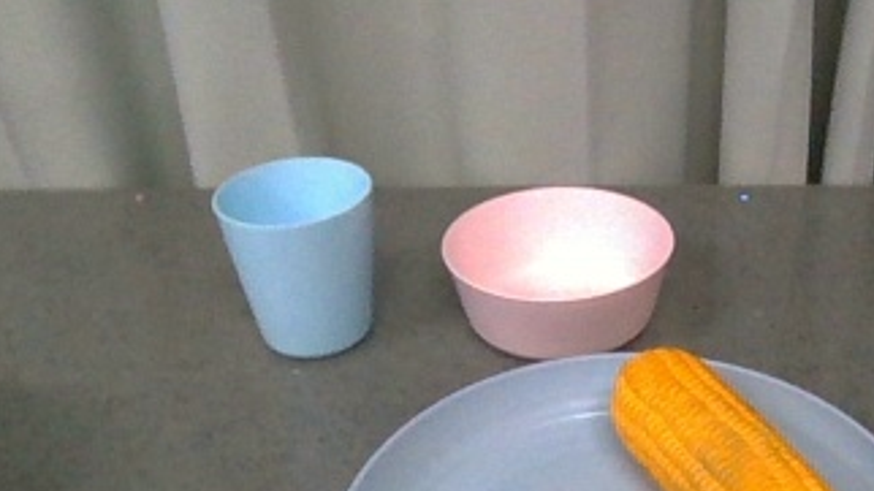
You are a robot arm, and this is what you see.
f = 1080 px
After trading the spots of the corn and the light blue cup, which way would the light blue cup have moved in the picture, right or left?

Right

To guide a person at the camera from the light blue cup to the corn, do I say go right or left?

Right

